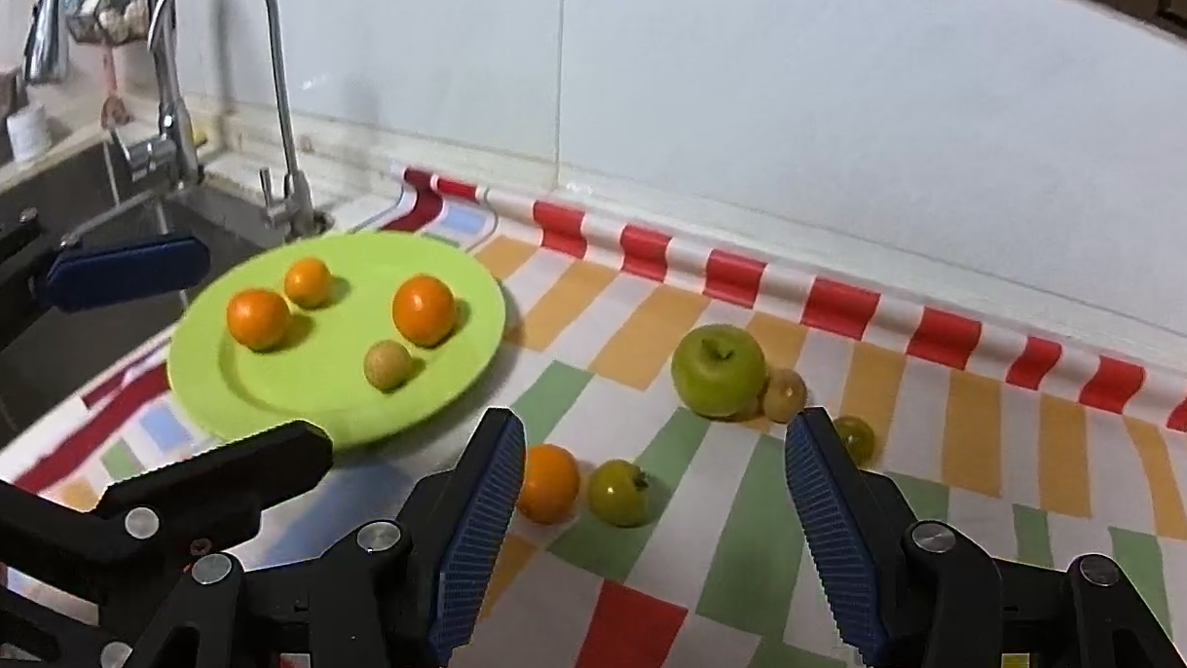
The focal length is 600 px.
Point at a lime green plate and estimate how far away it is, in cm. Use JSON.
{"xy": [237, 390], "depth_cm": 27.3}
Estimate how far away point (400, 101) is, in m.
0.487
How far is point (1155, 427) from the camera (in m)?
0.304
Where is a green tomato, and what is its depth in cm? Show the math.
Pixel: (615, 492)
Edge pixels: (587, 493), (649, 493)
Size in pixels = 649 - 587 = 62 px
True size: about 2.7 cm
Distance from the camera = focal length * true size / size in pixels = 600 * 2.7 / 62 = 26.1 cm
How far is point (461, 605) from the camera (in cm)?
7.4
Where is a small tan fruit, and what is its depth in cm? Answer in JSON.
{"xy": [389, 364], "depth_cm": 29.2}
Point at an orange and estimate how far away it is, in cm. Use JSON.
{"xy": [421, 308], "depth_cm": 32.1}
